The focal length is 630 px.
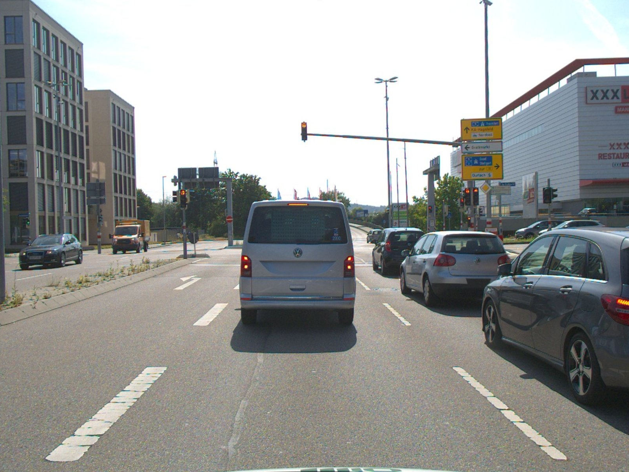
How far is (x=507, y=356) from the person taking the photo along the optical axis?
25.4 ft

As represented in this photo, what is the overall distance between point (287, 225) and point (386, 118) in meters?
49.3

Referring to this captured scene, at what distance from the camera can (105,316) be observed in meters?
11.2

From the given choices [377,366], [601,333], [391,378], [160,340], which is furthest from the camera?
[160,340]

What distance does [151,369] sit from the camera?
7056 mm

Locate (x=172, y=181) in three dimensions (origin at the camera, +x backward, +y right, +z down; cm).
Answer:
(-5585, -1249, -459)

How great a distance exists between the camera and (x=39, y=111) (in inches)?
2890

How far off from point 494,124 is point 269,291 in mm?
23445

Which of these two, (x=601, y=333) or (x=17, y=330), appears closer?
(x=601, y=333)

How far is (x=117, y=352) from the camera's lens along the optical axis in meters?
8.03

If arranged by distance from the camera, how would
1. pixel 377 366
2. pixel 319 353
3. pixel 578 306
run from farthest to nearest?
1. pixel 319 353
2. pixel 377 366
3. pixel 578 306

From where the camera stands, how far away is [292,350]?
8230mm

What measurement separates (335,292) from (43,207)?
233 ft

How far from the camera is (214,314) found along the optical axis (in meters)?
11.4

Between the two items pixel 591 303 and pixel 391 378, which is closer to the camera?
pixel 591 303

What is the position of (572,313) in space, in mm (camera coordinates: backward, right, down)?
(-5966, 2423, 694)

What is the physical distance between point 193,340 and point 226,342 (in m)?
0.49

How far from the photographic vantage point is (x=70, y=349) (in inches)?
320

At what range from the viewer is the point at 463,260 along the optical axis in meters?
12.4

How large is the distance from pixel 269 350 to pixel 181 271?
14.9m

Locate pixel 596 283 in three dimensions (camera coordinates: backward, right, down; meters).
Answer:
(-5.73, 2.55, 0.41)

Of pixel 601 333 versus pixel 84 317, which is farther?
pixel 84 317

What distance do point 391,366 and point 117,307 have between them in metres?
7.24
